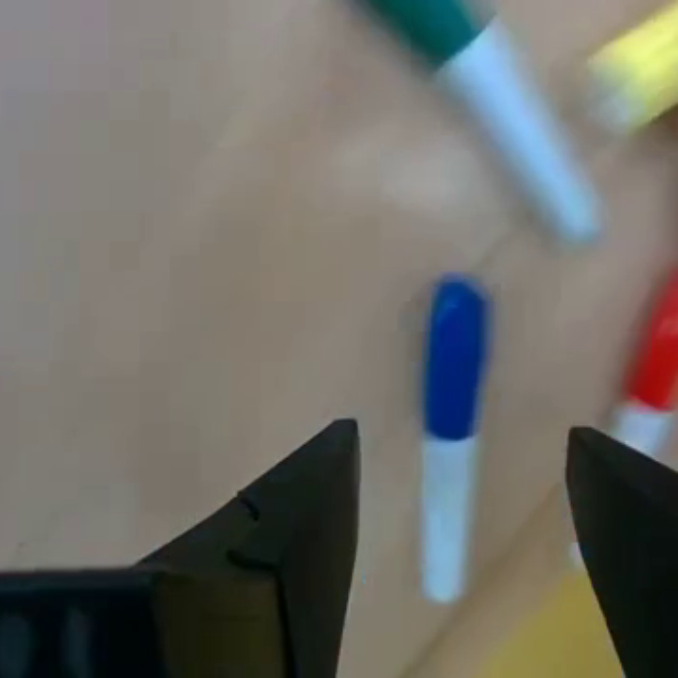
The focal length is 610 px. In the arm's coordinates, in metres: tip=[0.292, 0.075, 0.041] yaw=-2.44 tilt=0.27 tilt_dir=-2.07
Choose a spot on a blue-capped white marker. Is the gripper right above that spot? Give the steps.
Blue-capped white marker: pixel (449, 443)
Spot straight below the gripper: (424, 393)
Offset right in the image ≈ 0.006 m
Offset up in the image ≈ -0.013 m
Image right, in the arm's axes = (cos(yaw), sin(yaw)) = (cos(-2.44), sin(-2.44)) = (-0.764, -0.645)
Image up, in the arm's axes = (-sin(yaw), cos(yaw)) = (0.645, -0.764)
Move = offset right × image right + offset up × image up = 0.006 × (-0.764, -0.645) + (-0.013) × (0.645, -0.764) = (-0.013, 0.006) m
New position = tip + move = (0.292, 0.075) + (-0.013, 0.006) = (0.279, 0.081) m
Distance to move = √((-0.013)² + 0.006²) = 0.014 m
Lined up (within 0.02 m)? 0.014 < 0.02, so yes
